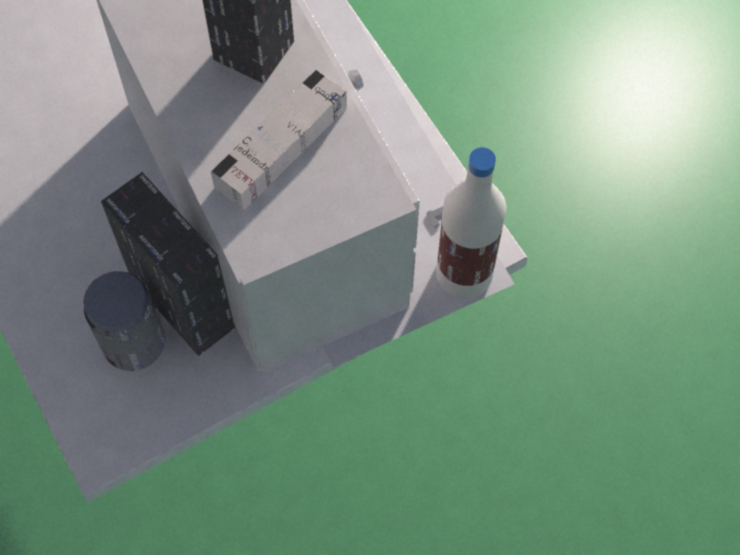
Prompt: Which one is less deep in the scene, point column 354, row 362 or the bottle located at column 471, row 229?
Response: The bottle located at column 471, row 229 is closer.

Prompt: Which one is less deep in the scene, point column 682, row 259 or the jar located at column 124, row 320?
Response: The jar located at column 124, row 320 is closer.

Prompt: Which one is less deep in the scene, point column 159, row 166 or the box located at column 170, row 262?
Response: The box located at column 170, row 262 is closer.

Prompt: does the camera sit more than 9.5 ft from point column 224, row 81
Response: Nope

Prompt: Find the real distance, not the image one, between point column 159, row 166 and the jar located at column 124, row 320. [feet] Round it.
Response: Somewhere around 1 ft.

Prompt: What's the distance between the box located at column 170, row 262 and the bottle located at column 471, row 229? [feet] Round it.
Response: Roughly 1 ft in a straight line.

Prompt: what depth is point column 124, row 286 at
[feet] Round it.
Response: 5 ft from the camera.

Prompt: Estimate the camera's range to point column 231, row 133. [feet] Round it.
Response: It's about 5 ft away.

